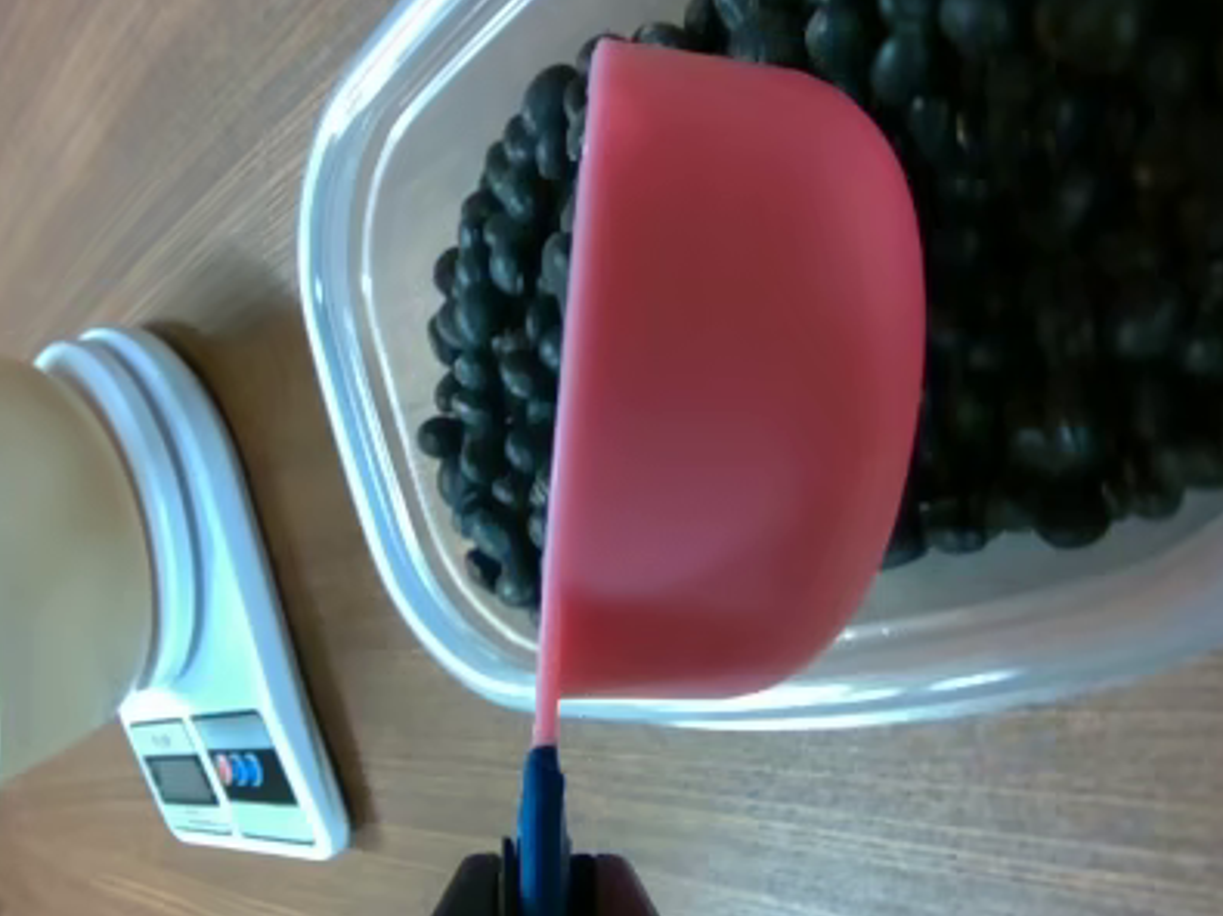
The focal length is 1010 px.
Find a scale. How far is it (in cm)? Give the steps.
Pixel: (227, 744)
Edge pixels: (98, 328), (259, 848)
Size in the image = sqrt((259 - 98)^2 + (848 - 328)^2) = 544 px
Real size ≈ 21.3 cm
Depth = focal length * real size / size in the image = 1010 * 21.3 / 544 = 39.5 cm
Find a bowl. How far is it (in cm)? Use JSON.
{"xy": [998, 629], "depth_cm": 11.3}
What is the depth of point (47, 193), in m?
0.45
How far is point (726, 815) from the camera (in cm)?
24.3
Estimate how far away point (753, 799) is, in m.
0.24
